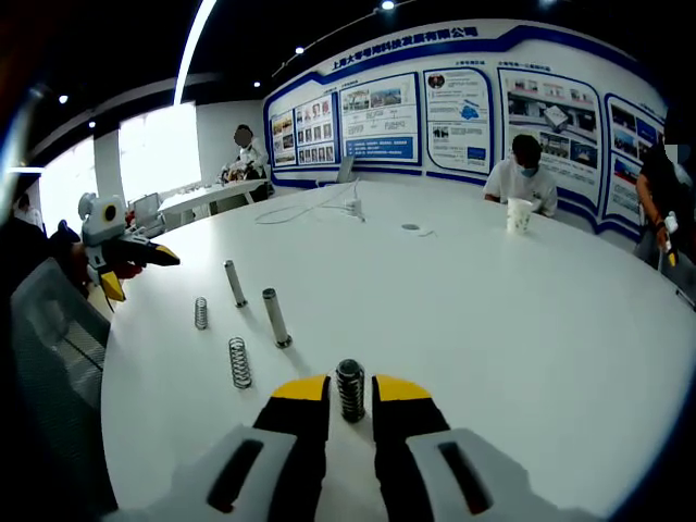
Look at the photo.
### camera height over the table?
Approx. 0.155 meters.

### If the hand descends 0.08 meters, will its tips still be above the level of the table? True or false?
False.

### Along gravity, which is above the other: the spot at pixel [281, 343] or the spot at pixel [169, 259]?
The spot at pixel [169, 259].

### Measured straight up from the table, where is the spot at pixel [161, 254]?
Approx. 0.066 meters.

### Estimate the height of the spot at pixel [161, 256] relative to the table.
Approx. 0.063 meters.

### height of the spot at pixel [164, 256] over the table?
Approx. 0.061 meters.

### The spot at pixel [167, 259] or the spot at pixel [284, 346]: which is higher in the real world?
The spot at pixel [167, 259].

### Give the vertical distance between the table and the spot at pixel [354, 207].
Approx. 0.025 meters.

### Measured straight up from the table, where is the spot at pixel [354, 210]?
Approx. 0.018 meters.

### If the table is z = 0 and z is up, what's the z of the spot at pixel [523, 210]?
Approx. 0.062 meters.

